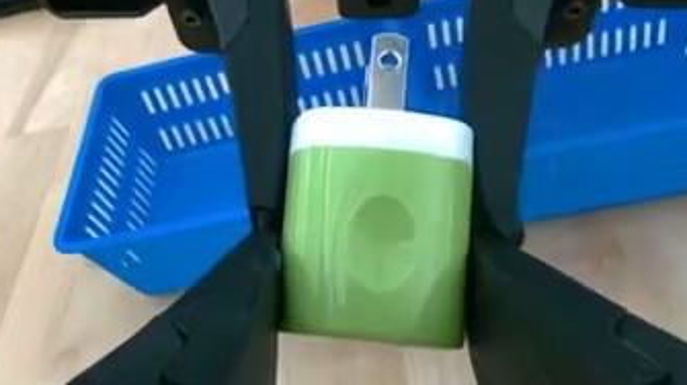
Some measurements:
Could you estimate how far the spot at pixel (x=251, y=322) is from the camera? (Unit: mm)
76 mm
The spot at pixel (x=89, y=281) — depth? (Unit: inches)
12.5 in
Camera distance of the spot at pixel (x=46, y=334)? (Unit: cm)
30.2 cm
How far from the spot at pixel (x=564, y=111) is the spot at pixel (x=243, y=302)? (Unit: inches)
11.1 in
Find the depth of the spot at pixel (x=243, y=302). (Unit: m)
0.080 m
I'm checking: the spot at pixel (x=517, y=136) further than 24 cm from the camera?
no
